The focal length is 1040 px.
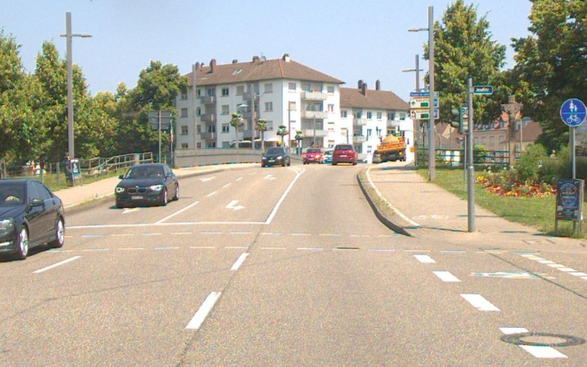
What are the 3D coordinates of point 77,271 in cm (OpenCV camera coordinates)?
(-345, 134, 1676)

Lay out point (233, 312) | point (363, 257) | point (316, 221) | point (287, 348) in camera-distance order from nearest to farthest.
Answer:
point (287, 348) < point (233, 312) < point (363, 257) < point (316, 221)

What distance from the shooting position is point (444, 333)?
10.1 meters

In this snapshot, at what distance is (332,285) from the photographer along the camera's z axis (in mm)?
14267

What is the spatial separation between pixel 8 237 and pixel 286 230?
29.4 feet

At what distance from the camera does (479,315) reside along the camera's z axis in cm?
1143

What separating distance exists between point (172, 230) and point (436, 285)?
504 inches

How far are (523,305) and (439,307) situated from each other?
105 centimetres

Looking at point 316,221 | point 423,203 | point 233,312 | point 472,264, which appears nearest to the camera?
point 233,312

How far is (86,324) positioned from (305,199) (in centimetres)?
2845

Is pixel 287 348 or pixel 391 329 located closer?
pixel 287 348

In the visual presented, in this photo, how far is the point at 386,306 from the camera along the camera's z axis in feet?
39.9

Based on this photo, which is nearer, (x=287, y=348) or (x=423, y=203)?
(x=287, y=348)

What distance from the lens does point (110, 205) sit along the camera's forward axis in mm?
39870

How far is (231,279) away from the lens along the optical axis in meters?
15.1

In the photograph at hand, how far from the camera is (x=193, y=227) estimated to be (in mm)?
27122

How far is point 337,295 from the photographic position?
520 inches

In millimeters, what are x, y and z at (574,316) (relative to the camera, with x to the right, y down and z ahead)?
(3090, 1393, 11347)

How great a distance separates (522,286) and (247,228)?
521 inches

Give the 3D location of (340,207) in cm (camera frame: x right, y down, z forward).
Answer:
(162, 77, 3576)

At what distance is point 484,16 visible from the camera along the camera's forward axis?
5921cm

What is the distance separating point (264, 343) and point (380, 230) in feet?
56.4

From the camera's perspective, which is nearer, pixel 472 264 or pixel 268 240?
pixel 472 264
